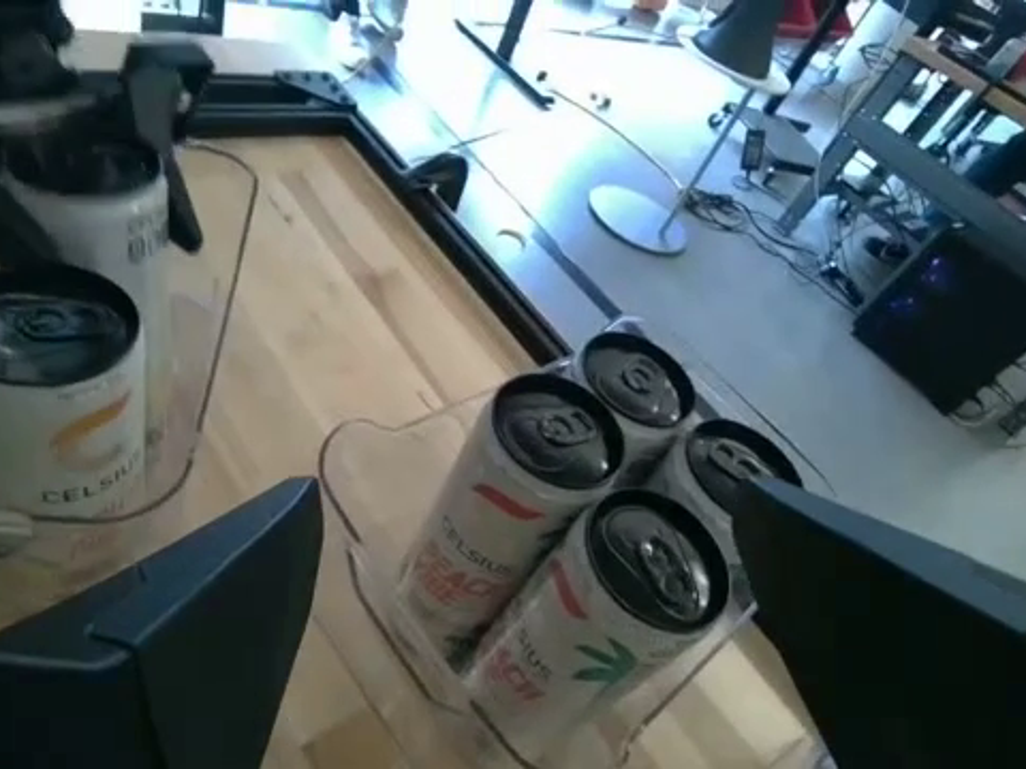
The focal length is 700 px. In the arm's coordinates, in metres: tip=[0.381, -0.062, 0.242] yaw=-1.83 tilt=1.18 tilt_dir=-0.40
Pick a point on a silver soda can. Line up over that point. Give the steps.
Silver soda can: pixel (43, 364)
Going straight down, the gripper lands: below the image
Offset right in the image ~ -0.118 m
Offset up in the image ~ 0.088 m
Image right, in the arm's axes = (cos(yaw), sin(yaw)) = (cos(-1.83), sin(-1.83)) = (-0.256, -0.967)
Image up, in the arm's axes = (-sin(yaw), cos(yaw)) = (0.967, -0.256)
Move = offset right * image right + offset up * image up = -0.118 * (-0.256, -0.967) + 0.088 * (0.967, -0.256) = (0.115, 0.092) m
Goal = tip + move = (0.381, -0.062) + (0.115, 0.092) = (0.496, 0.030) m
Distance to move = sqrt(0.115**2 + 0.092**2) = 0.147 m
Lined up already (within 0.02 m)? 0.147 >= 0.02, so no
